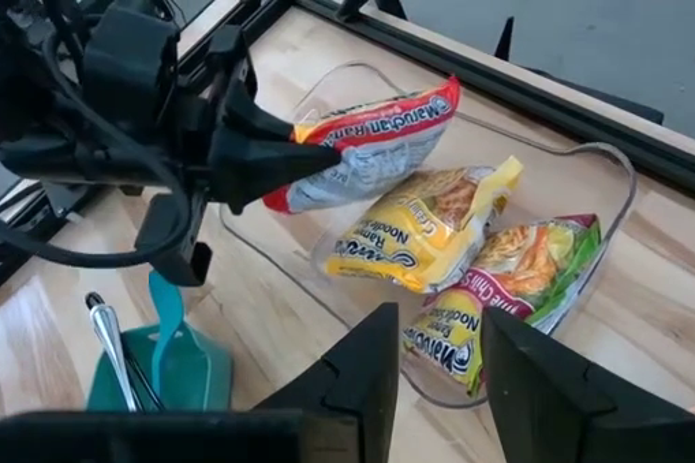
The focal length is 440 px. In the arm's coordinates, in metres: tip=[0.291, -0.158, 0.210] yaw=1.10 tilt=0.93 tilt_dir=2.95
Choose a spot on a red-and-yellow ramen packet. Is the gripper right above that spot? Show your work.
Red-and-yellow ramen packet: at (373, 144)
Spot straight below the gripper: (534, 431)
Gap right in the image ~ -0.068 m
Gap up in the image ~ 0.166 m
Image right, in the arm's axes = (cos(yaw), sin(yaw)) = (cos(1.10), sin(1.10)) = (0.454, 0.891)
Image up, in the arm's axes = (-sin(yaw), cos(yaw)) = (-0.891, 0.454)
Move = gap right * image right + gap up * image up = -0.068 * (0.454, 0.891) + 0.166 * (-0.891, 0.454) = (-0.179, 0.015) m
Target = tip + move = (0.291, -0.158) + (-0.179, 0.015) = (0.112, -0.143) m
Length of the move = sqrt((-0.179)**2 + 0.015**2) = 0.180 m
Lined up (within 0.02 m)? 0.180 >= 0.02, so no
